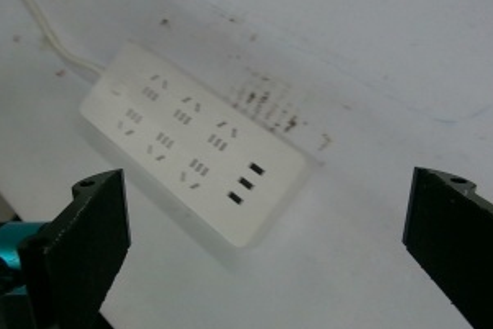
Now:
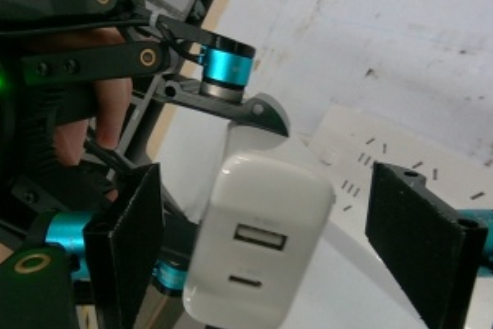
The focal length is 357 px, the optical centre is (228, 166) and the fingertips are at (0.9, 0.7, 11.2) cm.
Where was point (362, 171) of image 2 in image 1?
[145, 101]
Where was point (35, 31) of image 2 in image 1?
out of view
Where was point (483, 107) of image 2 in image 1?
[238, 64]
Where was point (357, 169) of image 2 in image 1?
[141, 99]
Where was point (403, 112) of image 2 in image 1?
[185, 60]
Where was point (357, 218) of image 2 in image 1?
[141, 141]
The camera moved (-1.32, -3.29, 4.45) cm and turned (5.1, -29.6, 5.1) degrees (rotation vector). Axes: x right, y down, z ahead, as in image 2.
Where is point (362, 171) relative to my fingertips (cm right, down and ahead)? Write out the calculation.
Match in image 1: (145, 101)
Lens distortion: small
With the camera's turn undone = (145, 101) rotated by (-5.1, 29.6, -5.1) degrees = (329, 133)
Disparity in y = 133 - 171 = -38 px
Pixels from centre = 133 - 166 = -33 px
Depth = (focal length * move down - pixels from centre * move ahead) / disparity = (357 * (-3.29) - (-33) * 4.45) / (-38) = (-1174.53 - (-146.85)) / (-38) = -1027.68 / (-38) = 27.0 cm
Right of the camera = (x - centre x) * depth / focal length = (362 - 228) * 27.0 / 357 = 10.1 cm
Down from the camera = (y - centre y) * depth / focal length = (171 - 166) * 27.0 / 357 = 0.4 cm
Offset = (right, down, depth) - fingertips = (10.1, 0.4, 27.0) - (0.9, 0.7, 11.2) = (9.2, -0.3, 15.8) cm
Would the fingertips close on that exact spot? no
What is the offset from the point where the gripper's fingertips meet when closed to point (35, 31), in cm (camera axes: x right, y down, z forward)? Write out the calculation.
Match in image 1: out of view, so can't triangulate
Depth: about 9.2 cm
Right of the camera = (x - centre x) * depth / focal length = (35 - 228) * 9.2 / 357 = -5.0 cm
Down from the camera = (y - centre y) * depth / focal length = (31 - 166) * 9.2 / 357 = -3.5 cm
Offset = (right, down, depth) - fingertips = (-5.0, -3.5, 9.2) - (0.9, 0.7, 11.2) = (-5.9, -4.2, -2.0) cm
Would the fingertips close on that exact spot? no
